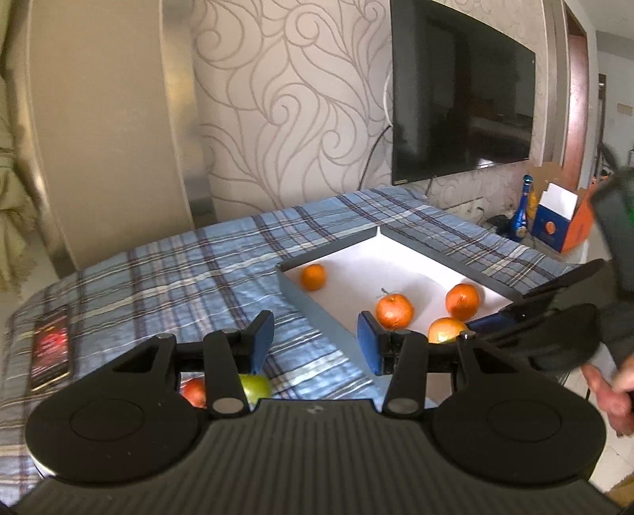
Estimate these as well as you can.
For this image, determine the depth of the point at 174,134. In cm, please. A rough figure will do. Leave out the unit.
49

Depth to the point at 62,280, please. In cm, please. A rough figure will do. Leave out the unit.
39

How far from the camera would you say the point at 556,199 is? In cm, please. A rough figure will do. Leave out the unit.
105

